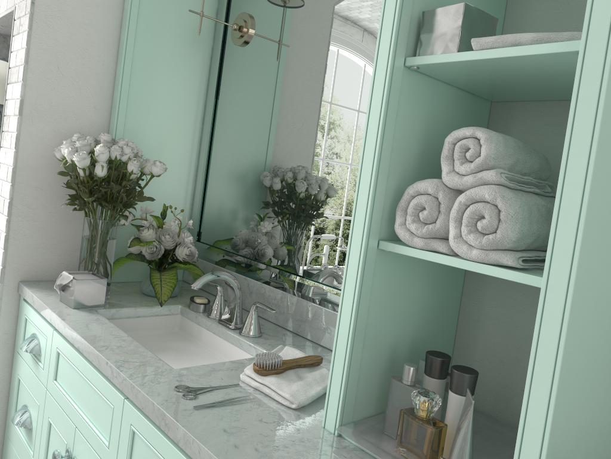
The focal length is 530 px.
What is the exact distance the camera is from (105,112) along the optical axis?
2295 millimetres

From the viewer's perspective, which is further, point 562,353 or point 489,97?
point 489,97

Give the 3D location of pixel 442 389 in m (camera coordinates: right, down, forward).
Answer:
(0.31, 0.42, 1.20)

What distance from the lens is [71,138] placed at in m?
2.08

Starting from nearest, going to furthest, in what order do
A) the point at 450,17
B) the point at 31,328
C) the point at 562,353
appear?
the point at 562,353
the point at 450,17
the point at 31,328

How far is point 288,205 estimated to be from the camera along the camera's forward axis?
2.06m

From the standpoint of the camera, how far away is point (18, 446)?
6.65ft

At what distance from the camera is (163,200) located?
8.09ft

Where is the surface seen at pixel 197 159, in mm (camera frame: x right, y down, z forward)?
(-524, -231, 2556)

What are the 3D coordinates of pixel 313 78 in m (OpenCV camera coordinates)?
(0.03, -0.49, 2.00)

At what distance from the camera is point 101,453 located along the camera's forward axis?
146 cm

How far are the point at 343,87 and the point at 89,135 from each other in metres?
1.14

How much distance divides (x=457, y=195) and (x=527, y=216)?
15 cm

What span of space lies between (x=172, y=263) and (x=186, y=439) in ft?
3.93

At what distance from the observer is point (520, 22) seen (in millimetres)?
1408

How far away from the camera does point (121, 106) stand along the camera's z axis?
2274 millimetres

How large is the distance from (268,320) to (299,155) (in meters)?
0.66

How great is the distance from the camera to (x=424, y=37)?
3.84ft

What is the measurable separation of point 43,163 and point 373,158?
1.57 meters

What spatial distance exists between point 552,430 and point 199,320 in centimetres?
142

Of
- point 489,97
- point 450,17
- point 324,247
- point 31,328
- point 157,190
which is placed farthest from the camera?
point 157,190

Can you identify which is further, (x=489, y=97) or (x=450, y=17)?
(x=489, y=97)

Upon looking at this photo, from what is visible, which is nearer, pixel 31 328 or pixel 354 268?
pixel 354 268
